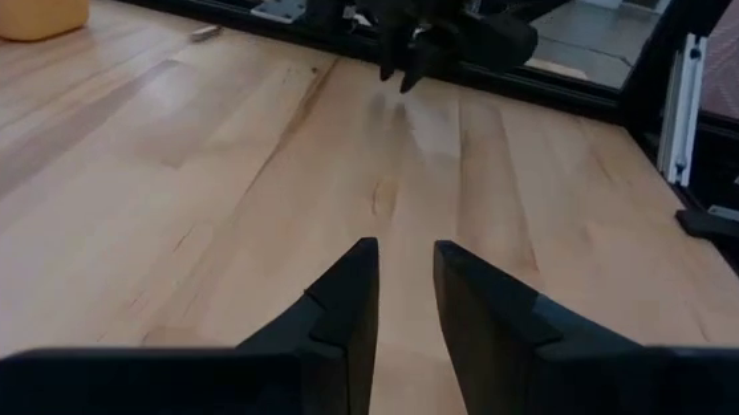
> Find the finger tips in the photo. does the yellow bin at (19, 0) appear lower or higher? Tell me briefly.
In the photo, the yellow bin at (19, 0) appears higher than the finger tips.
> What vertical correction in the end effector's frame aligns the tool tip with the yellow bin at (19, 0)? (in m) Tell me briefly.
Go 0.08m up.
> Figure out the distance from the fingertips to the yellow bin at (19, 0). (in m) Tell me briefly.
Estimated at 0.41m.
